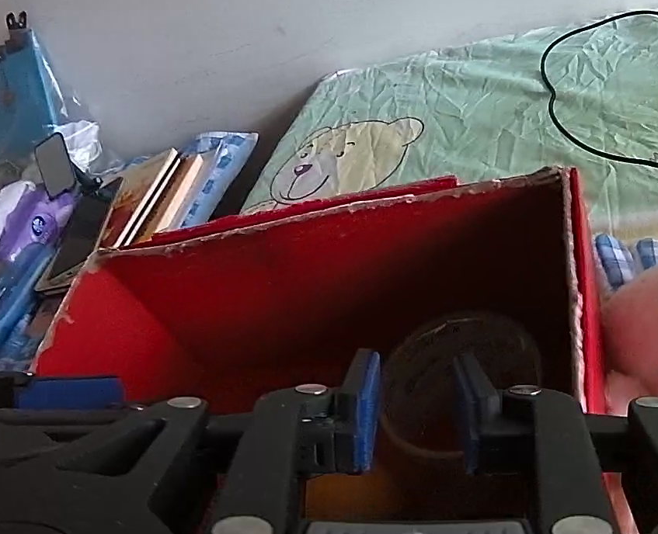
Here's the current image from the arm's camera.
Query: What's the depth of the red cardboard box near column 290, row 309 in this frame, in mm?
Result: 286mm
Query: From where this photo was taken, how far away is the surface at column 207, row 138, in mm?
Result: 635mm
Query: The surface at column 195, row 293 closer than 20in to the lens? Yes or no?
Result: Yes
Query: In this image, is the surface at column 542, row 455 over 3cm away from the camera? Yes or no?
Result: Yes
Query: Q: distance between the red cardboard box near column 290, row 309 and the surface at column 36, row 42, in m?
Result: 0.615m
